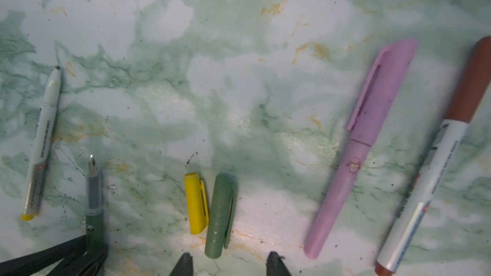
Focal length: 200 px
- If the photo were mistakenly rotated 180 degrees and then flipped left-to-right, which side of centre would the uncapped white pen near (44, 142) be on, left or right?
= left
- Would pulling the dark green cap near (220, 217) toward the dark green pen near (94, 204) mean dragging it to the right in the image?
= no
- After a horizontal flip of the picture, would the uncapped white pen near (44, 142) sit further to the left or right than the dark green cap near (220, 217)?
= right
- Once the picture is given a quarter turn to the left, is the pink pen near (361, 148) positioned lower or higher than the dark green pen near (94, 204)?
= higher
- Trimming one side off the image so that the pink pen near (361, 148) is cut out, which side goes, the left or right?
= right
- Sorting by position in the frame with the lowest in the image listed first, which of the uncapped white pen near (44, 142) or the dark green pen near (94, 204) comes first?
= the dark green pen
